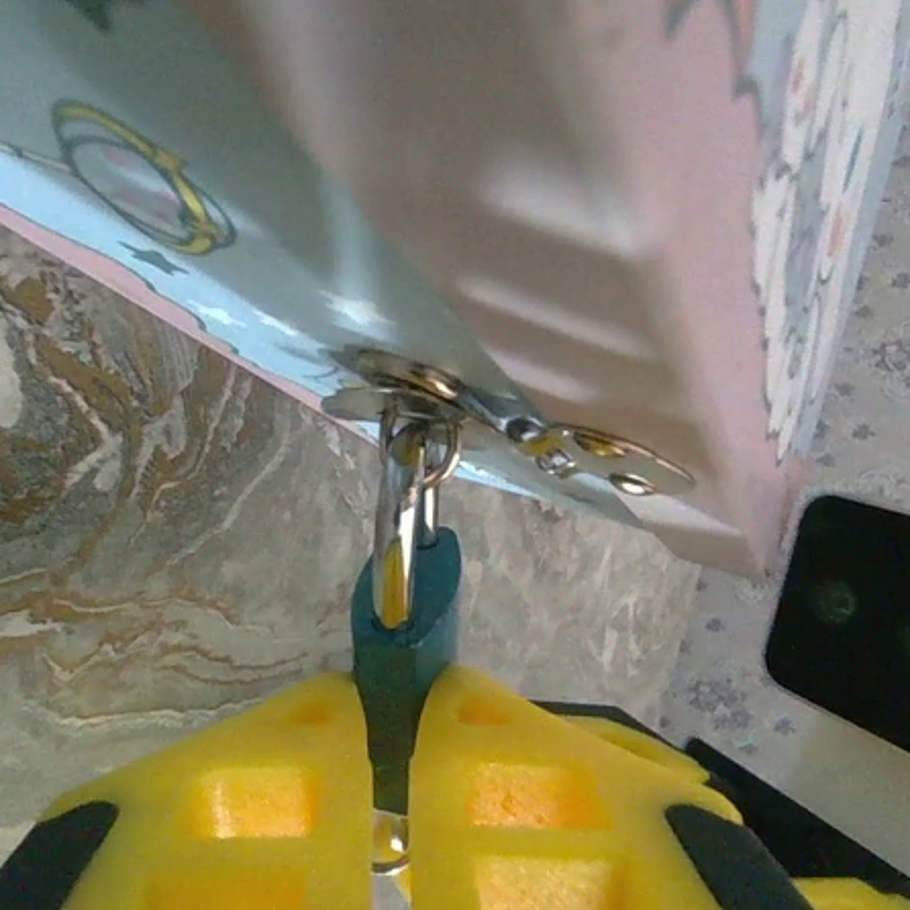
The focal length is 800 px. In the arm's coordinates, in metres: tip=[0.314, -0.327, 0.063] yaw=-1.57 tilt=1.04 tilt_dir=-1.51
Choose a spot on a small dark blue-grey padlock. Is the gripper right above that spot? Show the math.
Small dark blue-grey padlock: pixel (405, 594)
Going straight down, the gripper lands at: (113, 601)
Error right in the picture ≈ 0.001 m
Error up in the picture ≈ 0.018 m
Picture right, in the arm's axes = (cos(yaw), sin(yaw)) = (cos(-1.57), sin(-1.57)) = (0.001, -1.000)
Picture up, in the arm's axes = (-sin(yaw), cos(yaw)) = (1.000, 0.001)
Move = error right * picture right + error up * picture up = 0.001 * (0.001, -1.000) + 0.018 * (1.000, 0.001) = (0.018, -0.001) m
Target = tip + move = (0.314, -0.327) + (0.018, -0.001) = (0.332, -0.328) m
Distance to move = sqrt(0.018^2 + (-0.001)^2) = 0.018 m
Lined up (within 0.02 m)? 0.018 < 0.02, so yes
